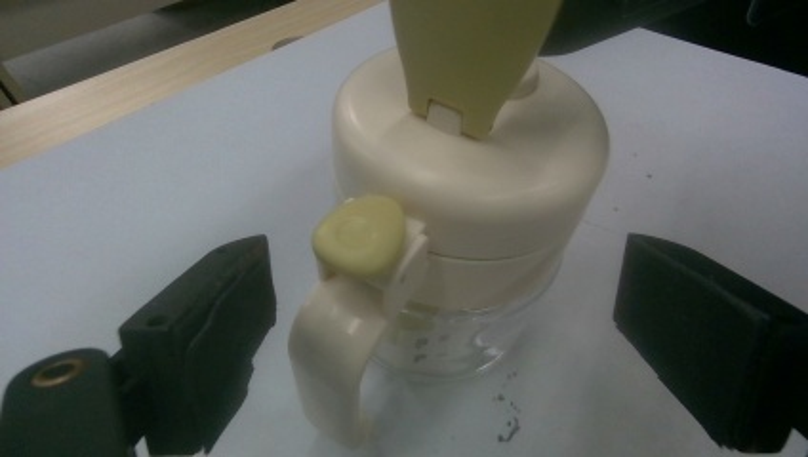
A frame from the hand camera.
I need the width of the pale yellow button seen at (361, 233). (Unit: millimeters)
19 mm.
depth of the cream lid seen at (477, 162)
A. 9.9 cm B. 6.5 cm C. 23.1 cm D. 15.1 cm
A
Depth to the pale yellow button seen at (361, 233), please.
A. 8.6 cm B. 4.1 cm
A
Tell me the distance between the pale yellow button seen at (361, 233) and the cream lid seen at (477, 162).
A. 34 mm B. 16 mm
A
